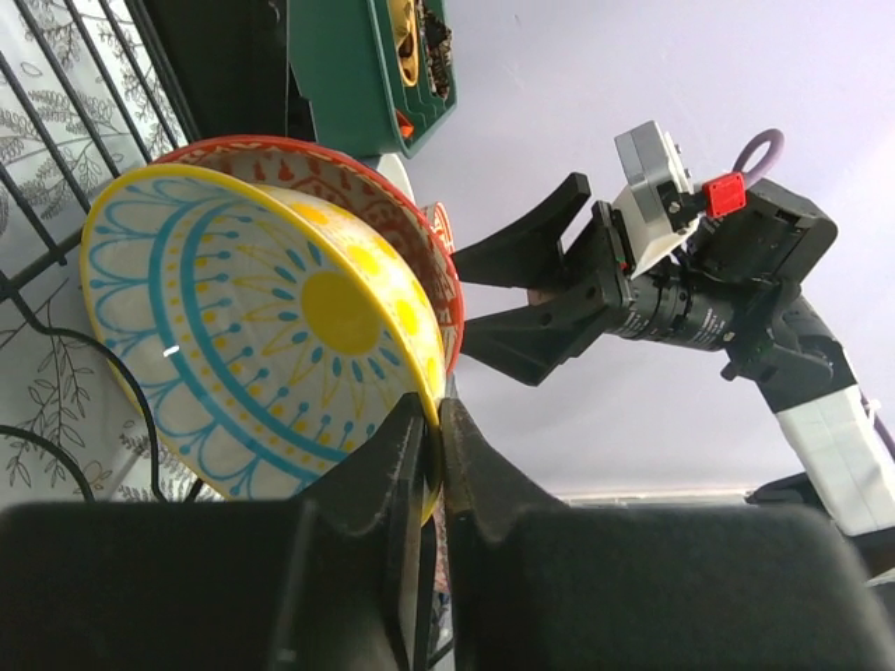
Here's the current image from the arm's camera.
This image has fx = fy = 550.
The gripper backs away from the green compartment tray located at (343, 56) by moving to the right.
The correct sideways move for the gripper to line up with the bowl located at (269, 322) is to the left.
The vertical direction in the picture that takes the green compartment tray located at (343, 56) to the bowl located at (269, 322) is down.
